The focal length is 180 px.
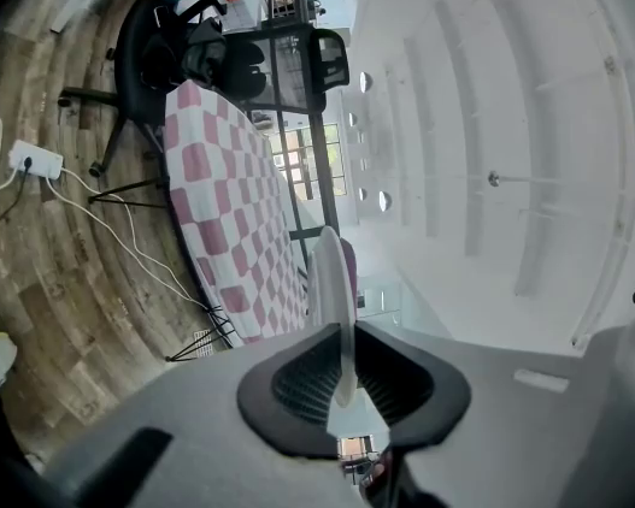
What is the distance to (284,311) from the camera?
840 millimetres

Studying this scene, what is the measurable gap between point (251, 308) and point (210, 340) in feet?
3.64

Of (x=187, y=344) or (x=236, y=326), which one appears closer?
(x=236, y=326)

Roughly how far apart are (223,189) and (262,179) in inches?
12.83

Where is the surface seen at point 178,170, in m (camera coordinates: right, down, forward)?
(-0.347, -0.197, 0.371)

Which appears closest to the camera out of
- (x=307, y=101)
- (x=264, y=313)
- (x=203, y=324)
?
(x=264, y=313)

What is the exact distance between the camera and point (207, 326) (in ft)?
4.24

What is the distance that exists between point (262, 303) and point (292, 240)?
0.65 meters

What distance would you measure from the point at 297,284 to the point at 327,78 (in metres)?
1.16

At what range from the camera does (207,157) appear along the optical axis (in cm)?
38.9

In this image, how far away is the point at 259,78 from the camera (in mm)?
652

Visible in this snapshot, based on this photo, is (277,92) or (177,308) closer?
(277,92)

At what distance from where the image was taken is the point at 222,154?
45.3 centimetres

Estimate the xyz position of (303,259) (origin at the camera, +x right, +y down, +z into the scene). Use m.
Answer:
(-0.103, 0.039, 1.291)

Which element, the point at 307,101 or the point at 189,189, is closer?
the point at 189,189

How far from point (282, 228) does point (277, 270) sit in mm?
266

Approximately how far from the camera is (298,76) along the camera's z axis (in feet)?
2.21

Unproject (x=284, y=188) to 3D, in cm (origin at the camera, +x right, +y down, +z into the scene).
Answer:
(-20.5, -40.1, 107.3)

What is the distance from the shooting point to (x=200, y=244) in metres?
0.45

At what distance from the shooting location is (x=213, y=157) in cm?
41.6

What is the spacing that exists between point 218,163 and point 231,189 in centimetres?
8.9

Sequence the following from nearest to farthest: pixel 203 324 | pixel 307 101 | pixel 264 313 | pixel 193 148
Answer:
pixel 193 148
pixel 264 313
pixel 307 101
pixel 203 324

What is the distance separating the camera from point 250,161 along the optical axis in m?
0.64
